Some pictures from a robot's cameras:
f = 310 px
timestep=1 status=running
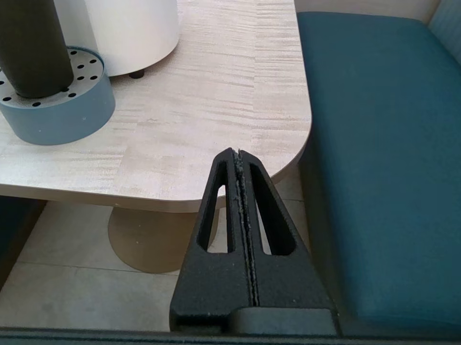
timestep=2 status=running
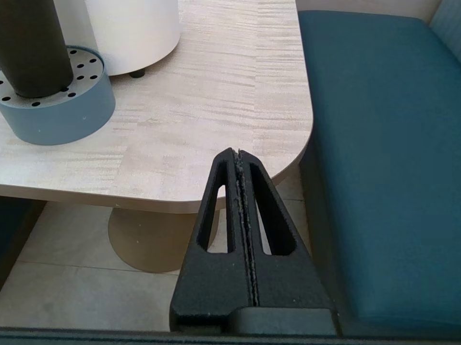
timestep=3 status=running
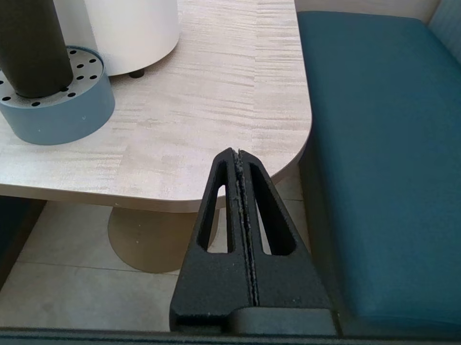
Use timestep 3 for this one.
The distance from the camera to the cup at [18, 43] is 25.7 cm.
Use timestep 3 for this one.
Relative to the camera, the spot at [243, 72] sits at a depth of 42.6 cm.
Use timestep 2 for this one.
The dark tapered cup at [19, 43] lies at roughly 25.7 cm from the camera.
